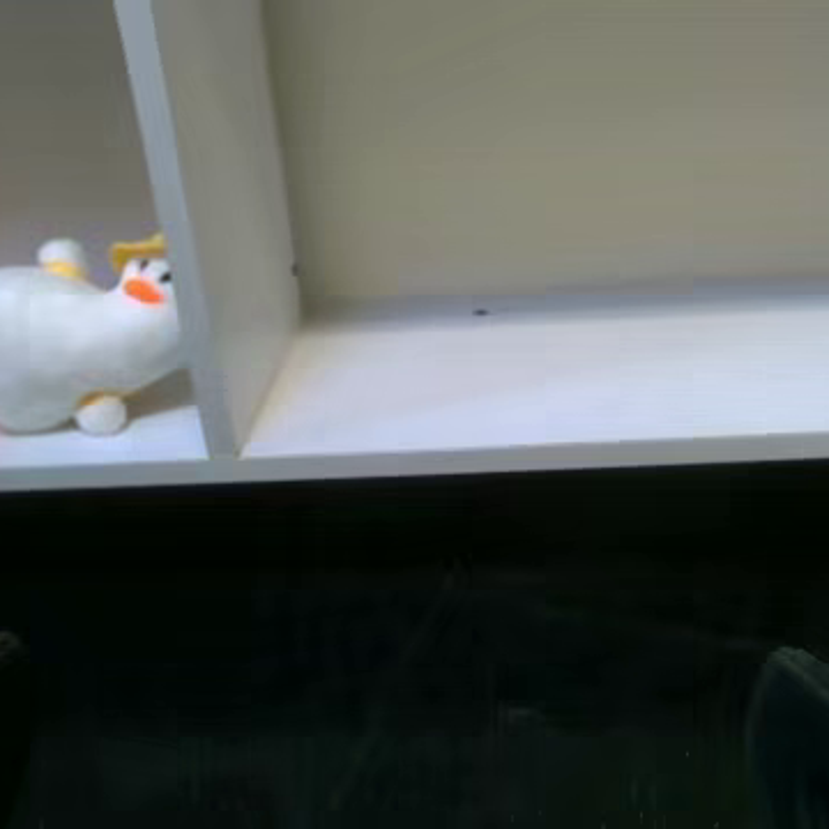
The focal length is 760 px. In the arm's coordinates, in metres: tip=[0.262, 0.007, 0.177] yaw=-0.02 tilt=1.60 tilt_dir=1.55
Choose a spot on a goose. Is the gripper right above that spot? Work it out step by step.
Goose: pixel (56, 346)
Spot straight below the gripper: below the picture
Gap right in the picture ≈ -0.156 m
Gap up in the picture ≈ 0.227 m
Picture right, in the arm's axes = (cos(yaw), sin(yaw)) = (cos(-0.02), sin(-0.02)) = (1.000, -0.020)
Picture up, in the arm's axes = (-sin(yaw), cos(yaw)) = (0.020, 1.000)
Move = gap right × picture right + gap up × picture up = -0.156 × (1.000, -0.020) + 0.227 × (0.020, 1.000) = (-0.151, 0.230) m
New position = tip + move = (0.262, 0.007) + (-0.151, 0.230) = (0.111, 0.237) m
Length of the move = √((-0.151)² + 0.230²) = 0.275 m
Lined up (within 0.02 m)? 0.275 ≥ 0.02, so no
